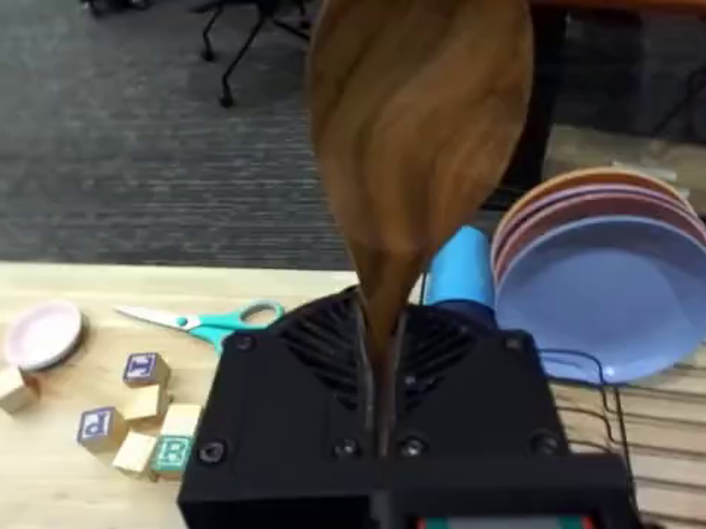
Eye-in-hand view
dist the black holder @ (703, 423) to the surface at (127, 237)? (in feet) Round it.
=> 6 ft
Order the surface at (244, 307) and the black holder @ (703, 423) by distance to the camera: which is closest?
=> the black holder @ (703, 423)
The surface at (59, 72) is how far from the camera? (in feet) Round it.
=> 9 ft
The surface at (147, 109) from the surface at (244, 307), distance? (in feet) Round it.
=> 7 ft
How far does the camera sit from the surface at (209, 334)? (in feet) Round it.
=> 2 ft
